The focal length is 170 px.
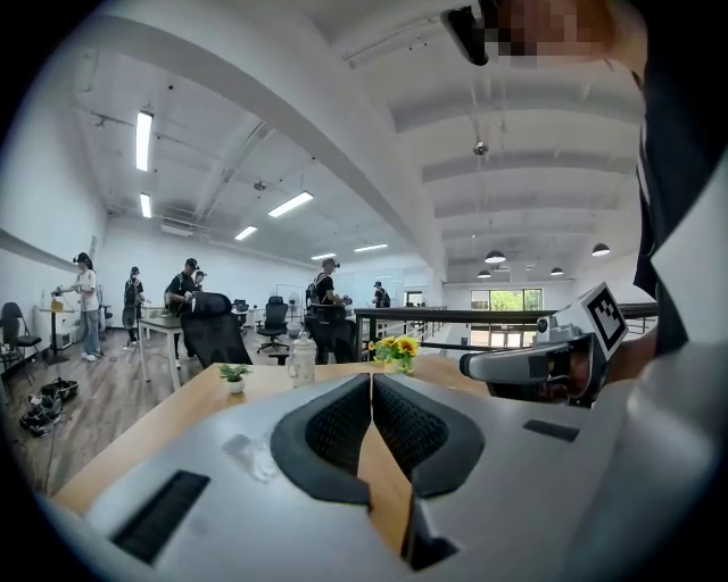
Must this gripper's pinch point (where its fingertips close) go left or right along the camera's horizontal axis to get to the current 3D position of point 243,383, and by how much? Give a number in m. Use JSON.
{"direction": "left", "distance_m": 0.402}

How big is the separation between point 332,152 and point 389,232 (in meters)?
4.541

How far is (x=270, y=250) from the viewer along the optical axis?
18.034 feet

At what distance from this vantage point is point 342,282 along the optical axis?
6180 millimetres

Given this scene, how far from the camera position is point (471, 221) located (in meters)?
4.268

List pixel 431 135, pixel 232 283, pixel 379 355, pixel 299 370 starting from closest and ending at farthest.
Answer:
pixel 299 370
pixel 379 355
pixel 431 135
pixel 232 283

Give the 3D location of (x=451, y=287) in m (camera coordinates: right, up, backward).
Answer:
(2.945, 0.124, -5.758)

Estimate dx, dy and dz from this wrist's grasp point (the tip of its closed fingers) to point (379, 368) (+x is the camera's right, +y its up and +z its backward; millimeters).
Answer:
(44, -305, -635)

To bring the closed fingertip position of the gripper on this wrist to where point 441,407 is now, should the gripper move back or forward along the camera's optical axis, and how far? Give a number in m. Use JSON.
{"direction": "back", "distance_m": 0.051}

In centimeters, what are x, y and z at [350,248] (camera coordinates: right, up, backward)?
(-62.3, 155.7, -621.7)

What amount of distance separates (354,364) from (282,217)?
5.068 m

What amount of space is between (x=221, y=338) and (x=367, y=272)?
523.7 cm

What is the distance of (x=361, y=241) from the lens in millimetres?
5983

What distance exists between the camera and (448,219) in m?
4.404

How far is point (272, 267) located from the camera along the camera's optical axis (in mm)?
5620

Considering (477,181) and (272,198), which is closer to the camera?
(477,181)

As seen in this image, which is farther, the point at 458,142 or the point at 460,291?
the point at 460,291

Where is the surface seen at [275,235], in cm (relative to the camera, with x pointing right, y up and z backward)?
(-330.2, 196.9, -561.0)

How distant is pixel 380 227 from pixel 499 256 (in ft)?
11.533

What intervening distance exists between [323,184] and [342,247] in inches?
120.31

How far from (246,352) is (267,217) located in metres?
4.689

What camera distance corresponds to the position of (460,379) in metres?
0.607

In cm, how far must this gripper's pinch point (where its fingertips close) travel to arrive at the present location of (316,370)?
70.0

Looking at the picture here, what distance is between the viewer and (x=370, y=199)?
170.4 cm

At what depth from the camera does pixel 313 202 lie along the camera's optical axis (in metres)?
3.954

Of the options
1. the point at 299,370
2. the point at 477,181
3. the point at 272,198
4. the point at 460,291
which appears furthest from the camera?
the point at 460,291
